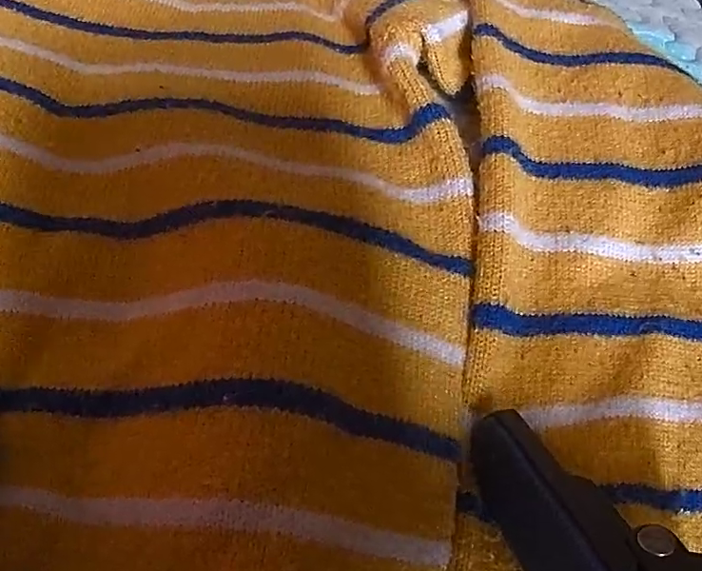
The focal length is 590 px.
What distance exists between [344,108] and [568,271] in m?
0.072

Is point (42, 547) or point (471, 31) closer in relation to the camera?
point (42, 547)

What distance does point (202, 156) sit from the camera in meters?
0.132

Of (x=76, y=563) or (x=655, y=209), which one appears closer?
(x=76, y=563)

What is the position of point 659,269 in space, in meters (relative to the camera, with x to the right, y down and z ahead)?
(0.077, -0.002, 0.130)

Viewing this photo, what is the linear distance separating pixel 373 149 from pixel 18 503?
0.371 ft

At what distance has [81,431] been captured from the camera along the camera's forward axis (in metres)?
0.095

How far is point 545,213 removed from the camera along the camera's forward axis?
13.5 centimetres

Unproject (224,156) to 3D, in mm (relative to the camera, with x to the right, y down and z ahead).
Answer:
(-29, -30, 132)

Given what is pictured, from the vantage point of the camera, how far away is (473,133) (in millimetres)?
151

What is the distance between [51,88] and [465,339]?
126mm

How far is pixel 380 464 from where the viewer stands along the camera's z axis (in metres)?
0.098

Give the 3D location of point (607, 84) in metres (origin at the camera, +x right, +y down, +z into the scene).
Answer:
(0.077, -0.056, 0.152)

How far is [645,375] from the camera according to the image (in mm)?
116

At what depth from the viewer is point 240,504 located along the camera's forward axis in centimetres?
8.8

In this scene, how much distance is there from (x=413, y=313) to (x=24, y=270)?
0.270 ft

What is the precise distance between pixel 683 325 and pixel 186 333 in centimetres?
11.1

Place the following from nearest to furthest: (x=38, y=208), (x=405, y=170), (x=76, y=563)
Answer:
(x=76, y=563) → (x=38, y=208) → (x=405, y=170)

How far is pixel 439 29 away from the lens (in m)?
0.159

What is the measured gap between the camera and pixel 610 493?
104mm

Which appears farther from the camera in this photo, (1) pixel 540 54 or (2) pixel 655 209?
(1) pixel 540 54

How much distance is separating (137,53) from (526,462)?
5.91 inches

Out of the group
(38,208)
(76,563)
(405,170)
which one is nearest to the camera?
(76,563)
